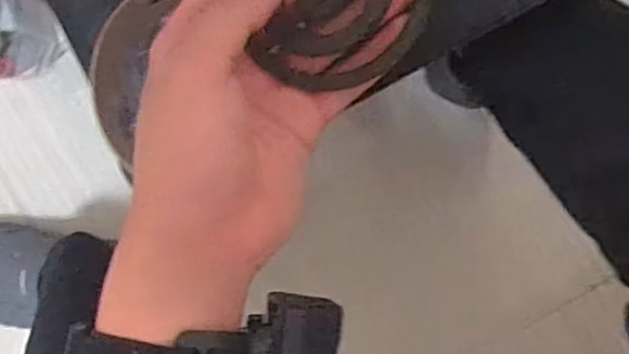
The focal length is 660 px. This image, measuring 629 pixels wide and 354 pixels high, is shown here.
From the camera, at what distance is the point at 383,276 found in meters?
0.776

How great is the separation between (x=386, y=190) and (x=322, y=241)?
0.097m

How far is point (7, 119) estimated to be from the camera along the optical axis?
75.0 centimetres

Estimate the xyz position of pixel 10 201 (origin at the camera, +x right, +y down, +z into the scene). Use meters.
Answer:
(-0.370, 0.030, 0.760)

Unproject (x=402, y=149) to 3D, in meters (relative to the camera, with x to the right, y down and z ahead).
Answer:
(0.100, -0.032, 0.797)

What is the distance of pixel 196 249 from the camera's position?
0.844 ft

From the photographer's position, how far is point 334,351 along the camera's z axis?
287 millimetres

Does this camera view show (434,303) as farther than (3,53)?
Yes

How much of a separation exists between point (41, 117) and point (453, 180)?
1.636 feet

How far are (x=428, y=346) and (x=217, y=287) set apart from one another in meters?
0.542

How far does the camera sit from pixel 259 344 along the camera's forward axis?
267 millimetres

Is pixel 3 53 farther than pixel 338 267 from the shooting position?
No

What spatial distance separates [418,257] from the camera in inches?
30.99

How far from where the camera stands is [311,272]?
2.490ft

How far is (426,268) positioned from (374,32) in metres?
0.537

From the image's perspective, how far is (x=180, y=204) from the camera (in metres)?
0.254

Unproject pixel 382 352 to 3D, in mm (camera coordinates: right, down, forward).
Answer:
(71, 192, 747)

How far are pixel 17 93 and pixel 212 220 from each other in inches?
23.47

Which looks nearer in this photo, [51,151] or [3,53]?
[3,53]

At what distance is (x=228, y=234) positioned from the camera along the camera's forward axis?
26.2 cm
